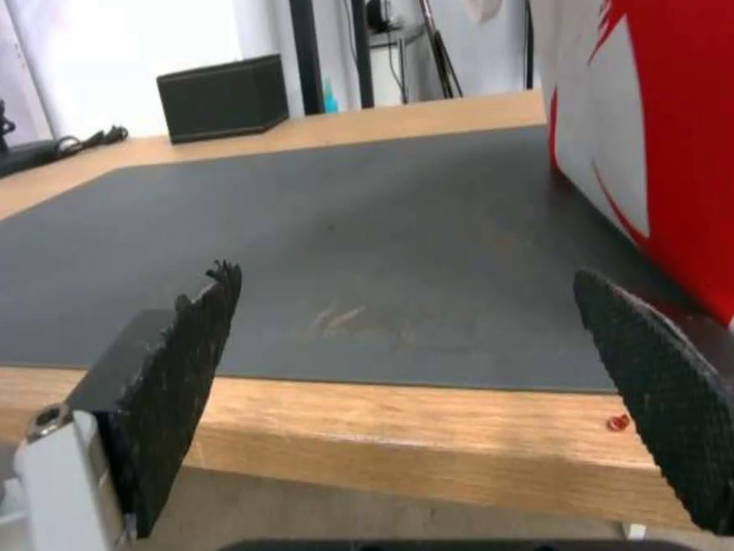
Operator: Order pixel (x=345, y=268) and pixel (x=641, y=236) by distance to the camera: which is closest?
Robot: pixel (x=641, y=236)
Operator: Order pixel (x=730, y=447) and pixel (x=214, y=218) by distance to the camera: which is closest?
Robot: pixel (x=730, y=447)
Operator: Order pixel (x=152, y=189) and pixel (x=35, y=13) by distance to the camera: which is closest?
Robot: pixel (x=152, y=189)
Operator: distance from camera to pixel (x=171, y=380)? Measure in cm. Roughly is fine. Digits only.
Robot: 9
